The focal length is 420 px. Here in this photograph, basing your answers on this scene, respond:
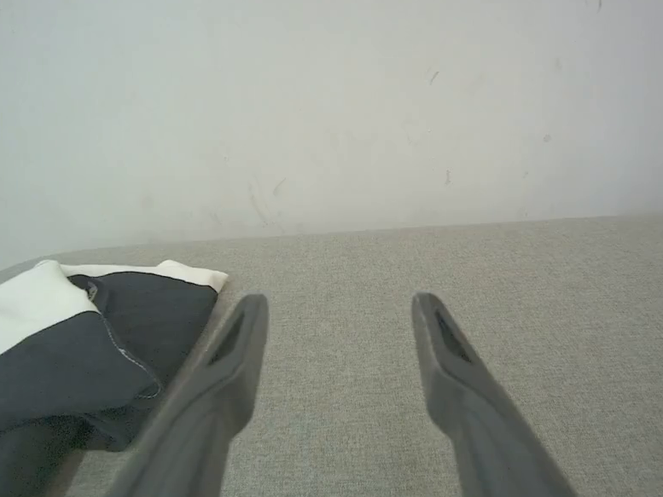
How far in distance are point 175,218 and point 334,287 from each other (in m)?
0.34

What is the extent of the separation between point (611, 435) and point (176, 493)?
0.24 metres

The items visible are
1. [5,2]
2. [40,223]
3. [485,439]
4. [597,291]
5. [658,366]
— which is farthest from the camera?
[40,223]

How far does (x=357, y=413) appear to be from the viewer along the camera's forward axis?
9.61 inches

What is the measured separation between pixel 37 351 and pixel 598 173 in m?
0.64

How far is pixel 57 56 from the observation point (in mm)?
483

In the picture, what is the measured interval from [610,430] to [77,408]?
27.6cm

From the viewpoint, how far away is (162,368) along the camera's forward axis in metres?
0.27

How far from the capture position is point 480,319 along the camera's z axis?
301 mm

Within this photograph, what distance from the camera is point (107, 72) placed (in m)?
0.49

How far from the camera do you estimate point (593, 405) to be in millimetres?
233

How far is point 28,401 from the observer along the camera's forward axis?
0.22 meters

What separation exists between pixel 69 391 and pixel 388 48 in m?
0.44

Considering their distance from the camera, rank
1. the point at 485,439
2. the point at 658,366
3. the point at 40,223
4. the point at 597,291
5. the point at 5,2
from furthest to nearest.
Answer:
the point at 40,223 > the point at 5,2 > the point at 597,291 > the point at 658,366 > the point at 485,439

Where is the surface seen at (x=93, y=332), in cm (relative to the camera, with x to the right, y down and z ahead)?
(-12.4, 4.4, 22.7)

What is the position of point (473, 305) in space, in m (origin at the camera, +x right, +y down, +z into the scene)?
(0.107, 0.043, 0.314)

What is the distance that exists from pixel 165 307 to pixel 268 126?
0.29 meters

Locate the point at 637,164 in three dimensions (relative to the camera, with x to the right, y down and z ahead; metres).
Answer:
(0.418, -0.116, 0.551)

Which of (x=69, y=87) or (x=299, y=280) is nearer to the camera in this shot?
(x=299, y=280)

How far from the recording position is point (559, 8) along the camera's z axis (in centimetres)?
44.6

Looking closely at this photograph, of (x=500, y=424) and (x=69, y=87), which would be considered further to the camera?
(x=69, y=87)

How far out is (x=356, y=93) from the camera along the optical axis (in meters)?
0.50

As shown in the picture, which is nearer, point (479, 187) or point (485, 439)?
point (485, 439)
